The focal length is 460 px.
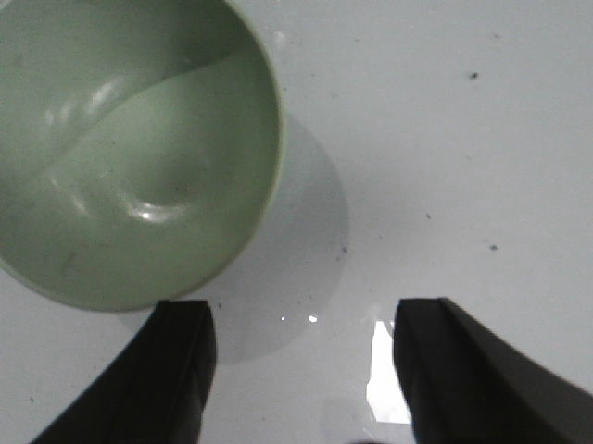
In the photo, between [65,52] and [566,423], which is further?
[65,52]

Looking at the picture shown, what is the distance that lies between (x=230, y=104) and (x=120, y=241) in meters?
0.09

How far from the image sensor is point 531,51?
22.0cm

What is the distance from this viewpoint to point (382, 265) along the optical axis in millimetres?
224

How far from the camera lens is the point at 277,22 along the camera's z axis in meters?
0.23

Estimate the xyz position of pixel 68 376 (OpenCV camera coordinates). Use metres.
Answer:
(-0.116, 0.085, 0.237)

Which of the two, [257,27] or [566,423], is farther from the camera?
[257,27]

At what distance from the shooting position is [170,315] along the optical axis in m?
0.10

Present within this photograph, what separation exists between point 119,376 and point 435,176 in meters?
0.18

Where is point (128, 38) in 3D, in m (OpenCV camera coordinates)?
(-0.079, -0.082, 0.219)

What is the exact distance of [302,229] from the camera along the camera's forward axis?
22.7 cm

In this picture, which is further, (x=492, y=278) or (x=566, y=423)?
(x=492, y=278)

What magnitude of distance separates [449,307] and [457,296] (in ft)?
0.42

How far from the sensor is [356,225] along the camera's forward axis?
8.85 inches

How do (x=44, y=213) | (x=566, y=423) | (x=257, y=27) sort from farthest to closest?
(x=257, y=27), (x=44, y=213), (x=566, y=423)

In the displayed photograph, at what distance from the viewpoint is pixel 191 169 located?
23.2cm

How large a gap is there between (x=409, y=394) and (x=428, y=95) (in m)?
0.16

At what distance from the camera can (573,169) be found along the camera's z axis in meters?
0.22

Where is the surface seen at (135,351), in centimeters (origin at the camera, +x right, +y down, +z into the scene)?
(-3.1, 2.7, 8.9)

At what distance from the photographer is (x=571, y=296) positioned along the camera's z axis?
0.708ft

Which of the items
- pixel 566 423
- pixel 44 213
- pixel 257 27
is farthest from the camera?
pixel 257 27

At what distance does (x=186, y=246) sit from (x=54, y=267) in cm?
5.7

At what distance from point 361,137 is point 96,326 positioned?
0.543 feet
